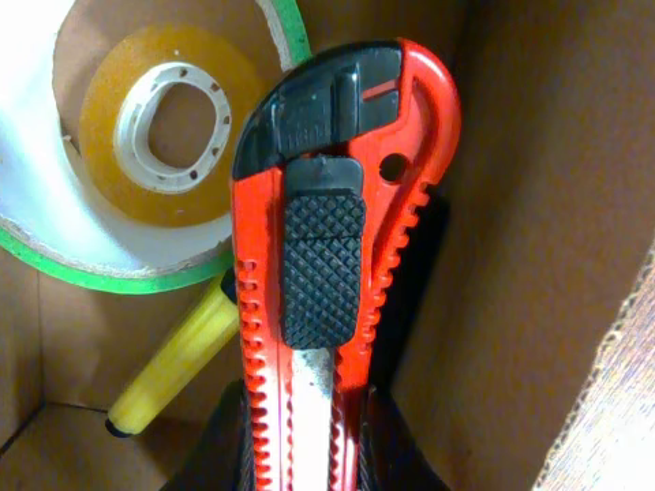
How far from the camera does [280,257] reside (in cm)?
7.3

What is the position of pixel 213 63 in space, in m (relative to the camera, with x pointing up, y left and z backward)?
(0.053, 0.033, -0.128)

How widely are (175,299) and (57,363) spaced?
0.196 ft

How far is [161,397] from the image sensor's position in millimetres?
145

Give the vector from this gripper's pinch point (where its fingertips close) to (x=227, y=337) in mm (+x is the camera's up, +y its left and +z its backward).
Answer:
(6, 26, -39)

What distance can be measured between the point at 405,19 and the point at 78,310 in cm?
15.5

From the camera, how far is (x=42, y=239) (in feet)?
0.356

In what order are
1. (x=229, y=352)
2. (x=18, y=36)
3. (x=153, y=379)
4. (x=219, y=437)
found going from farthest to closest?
(x=229, y=352) → (x=153, y=379) → (x=18, y=36) → (x=219, y=437)

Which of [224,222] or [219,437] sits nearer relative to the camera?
[219,437]

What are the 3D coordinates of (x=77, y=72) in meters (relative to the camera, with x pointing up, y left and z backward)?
(0.055, 0.080, -0.136)

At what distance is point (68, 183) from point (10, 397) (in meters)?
0.086

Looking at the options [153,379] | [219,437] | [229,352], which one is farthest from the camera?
[229,352]

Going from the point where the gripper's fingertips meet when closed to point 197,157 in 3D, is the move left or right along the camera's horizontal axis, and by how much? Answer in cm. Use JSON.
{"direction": "left", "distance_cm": 3.9}

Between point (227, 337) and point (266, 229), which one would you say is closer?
point (266, 229)

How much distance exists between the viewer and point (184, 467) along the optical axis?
2.36 inches

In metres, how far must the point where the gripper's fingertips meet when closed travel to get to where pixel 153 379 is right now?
0.071

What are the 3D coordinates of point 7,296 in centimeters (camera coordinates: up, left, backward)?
(-1.8, 11.1, -14.8)

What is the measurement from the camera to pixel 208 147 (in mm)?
139

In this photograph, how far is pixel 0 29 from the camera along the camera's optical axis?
0.362 feet

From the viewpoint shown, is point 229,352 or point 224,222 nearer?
point 224,222

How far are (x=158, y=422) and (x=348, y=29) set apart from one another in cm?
16.7

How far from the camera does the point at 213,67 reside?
0.421 feet

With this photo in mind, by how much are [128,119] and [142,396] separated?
0.090m

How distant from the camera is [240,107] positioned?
0.437 feet

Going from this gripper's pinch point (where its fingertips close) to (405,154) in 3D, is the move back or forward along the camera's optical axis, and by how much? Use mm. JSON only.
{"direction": "back", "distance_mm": 21}

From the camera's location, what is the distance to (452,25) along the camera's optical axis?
134 millimetres

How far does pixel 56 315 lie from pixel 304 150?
0.147m
